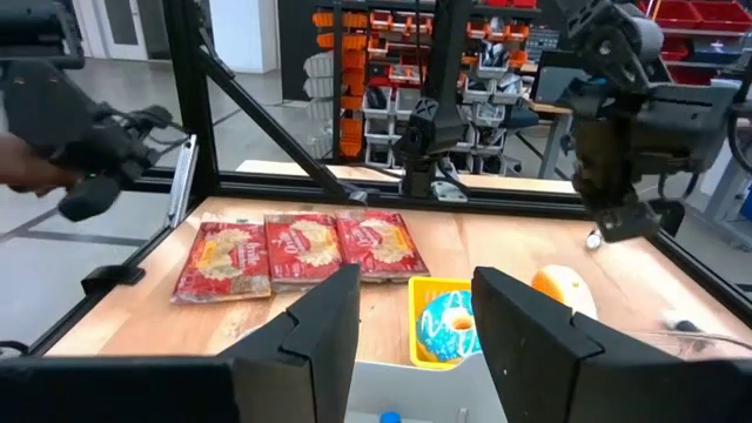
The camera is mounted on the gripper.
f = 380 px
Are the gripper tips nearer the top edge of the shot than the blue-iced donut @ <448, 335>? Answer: Yes.
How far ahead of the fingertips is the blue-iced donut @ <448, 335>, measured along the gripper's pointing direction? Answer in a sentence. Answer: The fingertips would draw even with the blue-iced donut @ <448, 335> after a forward move of 16.2cm.
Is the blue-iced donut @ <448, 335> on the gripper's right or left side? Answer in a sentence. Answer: Horizontally, the blue-iced donut @ <448, 335> is offset from the gripper to the right.
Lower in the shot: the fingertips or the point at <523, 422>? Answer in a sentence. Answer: In the shot, the point at <523, 422> appears lower than the fingertips.
